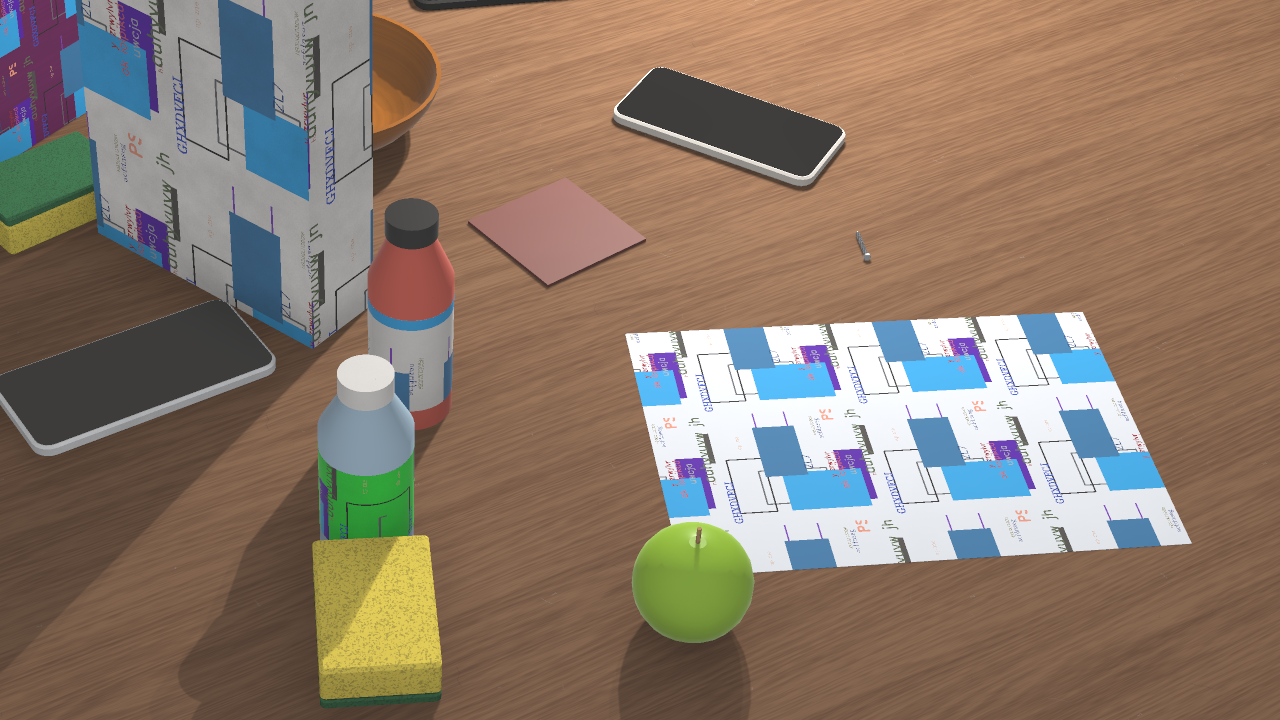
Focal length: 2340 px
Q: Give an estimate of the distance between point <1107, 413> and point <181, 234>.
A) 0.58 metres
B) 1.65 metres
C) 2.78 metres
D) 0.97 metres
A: A
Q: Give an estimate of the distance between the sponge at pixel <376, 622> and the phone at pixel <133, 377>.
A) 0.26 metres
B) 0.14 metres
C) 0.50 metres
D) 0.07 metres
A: A
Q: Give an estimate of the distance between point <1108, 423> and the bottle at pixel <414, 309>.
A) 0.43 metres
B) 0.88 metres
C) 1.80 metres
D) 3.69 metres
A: A
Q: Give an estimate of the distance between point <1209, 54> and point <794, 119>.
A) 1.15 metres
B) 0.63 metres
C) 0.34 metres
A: C
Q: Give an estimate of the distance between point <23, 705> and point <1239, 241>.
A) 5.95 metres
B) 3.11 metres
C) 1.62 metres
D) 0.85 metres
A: D
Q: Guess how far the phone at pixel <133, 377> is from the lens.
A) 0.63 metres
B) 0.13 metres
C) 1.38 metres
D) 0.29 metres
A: C
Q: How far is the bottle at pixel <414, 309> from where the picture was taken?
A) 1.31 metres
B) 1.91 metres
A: A
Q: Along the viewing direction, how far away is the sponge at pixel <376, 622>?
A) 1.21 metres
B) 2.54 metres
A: A
